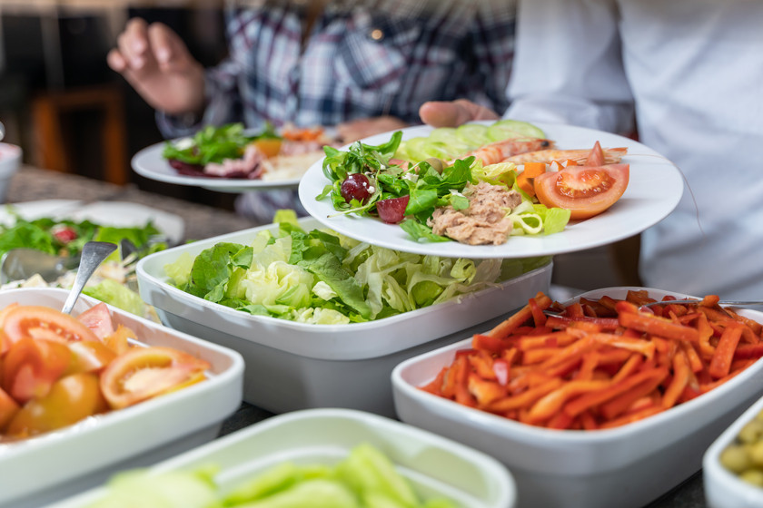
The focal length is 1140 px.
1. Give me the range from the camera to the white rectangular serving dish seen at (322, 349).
About 31 inches.
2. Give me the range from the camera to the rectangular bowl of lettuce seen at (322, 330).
About 31 inches.
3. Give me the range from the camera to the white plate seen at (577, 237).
About 31 inches.
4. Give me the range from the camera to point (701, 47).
About 43 inches.
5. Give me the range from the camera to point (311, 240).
About 36 inches.
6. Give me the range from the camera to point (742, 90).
About 42 inches.
